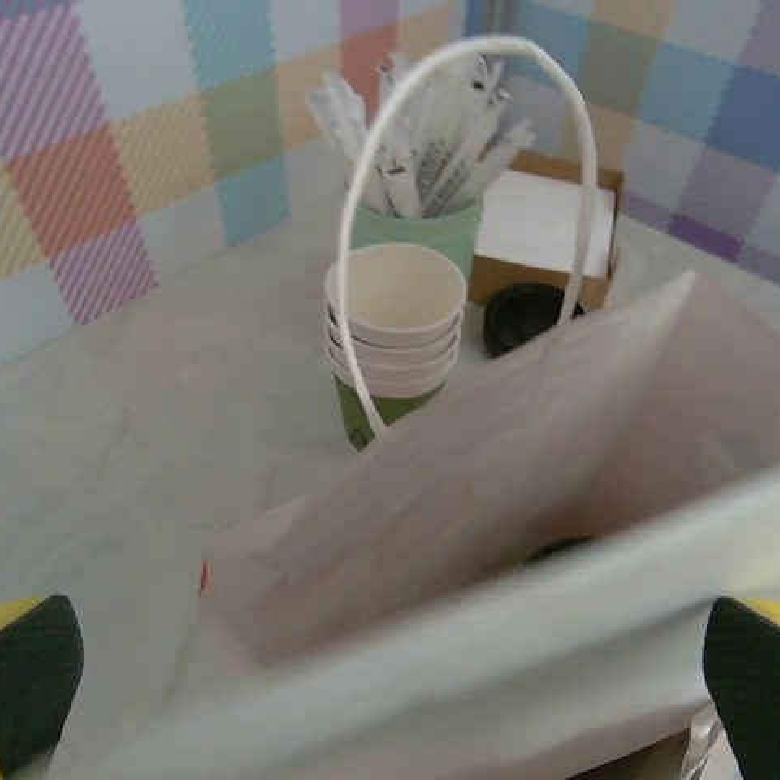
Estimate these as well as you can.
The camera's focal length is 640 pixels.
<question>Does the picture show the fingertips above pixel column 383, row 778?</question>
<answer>Yes.</answer>
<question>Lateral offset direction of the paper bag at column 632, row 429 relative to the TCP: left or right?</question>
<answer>Easy: right.</answer>
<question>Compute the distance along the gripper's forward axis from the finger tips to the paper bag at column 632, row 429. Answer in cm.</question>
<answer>19.9 centimetres.</answer>
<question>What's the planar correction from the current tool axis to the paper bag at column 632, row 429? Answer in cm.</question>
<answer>Move 11.8 centimetres right and 7.8 centimetres down.</answer>
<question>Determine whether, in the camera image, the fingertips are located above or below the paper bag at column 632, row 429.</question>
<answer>In the camera image, the fingertips are below the paper bag at column 632, row 429.</answer>
